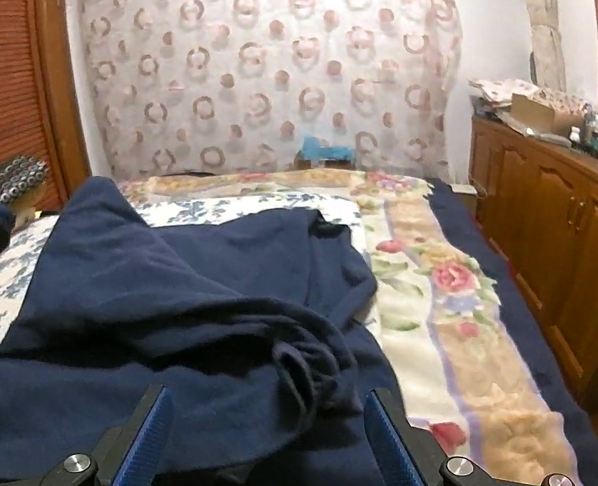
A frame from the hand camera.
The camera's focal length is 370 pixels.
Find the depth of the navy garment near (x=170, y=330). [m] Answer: From the viewpoint of this photo, the navy garment near (x=170, y=330) is 0.19 meters away.
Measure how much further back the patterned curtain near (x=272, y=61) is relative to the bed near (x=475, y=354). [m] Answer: The patterned curtain near (x=272, y=61) is more remote from the camera than the bed near (x=475, y=354) by 1.39 meters.
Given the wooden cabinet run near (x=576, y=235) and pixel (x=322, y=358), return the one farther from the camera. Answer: In this photo, of the wooden cabinet run near (x=576, y=235) and pixel (x=322, y=358), the more distant one is the wooden cabinet run near (x=576, y=235).
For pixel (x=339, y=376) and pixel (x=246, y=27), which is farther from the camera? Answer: Of pixel (x=339, y=376) and pixel (x=246, y=27), the camera is farther from pixel (x=246, y=27).
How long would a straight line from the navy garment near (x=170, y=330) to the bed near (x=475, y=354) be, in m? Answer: The distance from the navy garment near (x=170, y=330) to the bed near (x=475, y=354) is 0.56 meters.
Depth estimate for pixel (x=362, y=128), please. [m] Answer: Along the camera's viewing axis, pixel (x=362, y=128) is 2.07 meters out.
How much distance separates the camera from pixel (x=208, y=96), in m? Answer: The distance between the lens and pixel (x=208, y=96) is 2.05 meters.
